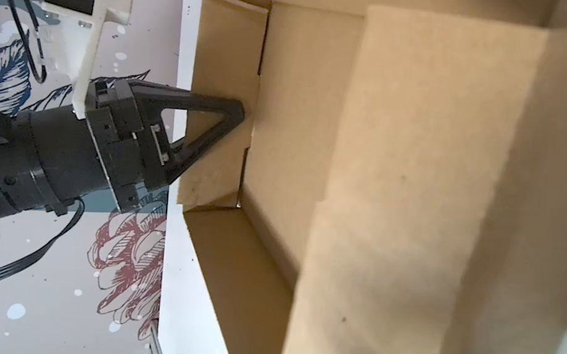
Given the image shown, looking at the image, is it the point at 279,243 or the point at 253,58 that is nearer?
the point at 279,243

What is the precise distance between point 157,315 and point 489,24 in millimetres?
826

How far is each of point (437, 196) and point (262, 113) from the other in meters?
0.254

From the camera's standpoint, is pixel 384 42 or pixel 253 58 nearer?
pixel 384 42

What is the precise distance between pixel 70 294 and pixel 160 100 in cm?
57.1

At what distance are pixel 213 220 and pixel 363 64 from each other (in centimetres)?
25.8

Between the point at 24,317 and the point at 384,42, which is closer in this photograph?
the point at 384,42

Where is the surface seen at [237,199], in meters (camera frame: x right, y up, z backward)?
(-0.036, -0.018, -0.359)

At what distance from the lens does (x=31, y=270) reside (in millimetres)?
723

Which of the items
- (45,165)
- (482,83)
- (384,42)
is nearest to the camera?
(482,83)

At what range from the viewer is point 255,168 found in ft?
1.095

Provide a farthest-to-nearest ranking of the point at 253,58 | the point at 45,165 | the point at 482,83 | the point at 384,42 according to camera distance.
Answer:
1. the point at 253,58
2. the point at 45,165
3. the point at 384,42
4. the point at 482,83

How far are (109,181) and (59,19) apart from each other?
102 mm

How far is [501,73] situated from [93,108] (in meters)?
0.260

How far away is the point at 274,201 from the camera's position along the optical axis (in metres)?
0.300

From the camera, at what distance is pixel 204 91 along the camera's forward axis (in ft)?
1.056

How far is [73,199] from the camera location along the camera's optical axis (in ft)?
1.006

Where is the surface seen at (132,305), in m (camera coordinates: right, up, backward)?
(-0.259, -0.213, -0.788)

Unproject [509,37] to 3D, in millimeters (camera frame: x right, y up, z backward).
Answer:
(39, 22, -66)

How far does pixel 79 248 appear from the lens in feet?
2.437

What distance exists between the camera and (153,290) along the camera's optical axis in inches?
31.43

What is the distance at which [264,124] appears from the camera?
1.055ft

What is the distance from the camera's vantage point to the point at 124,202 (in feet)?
0.937
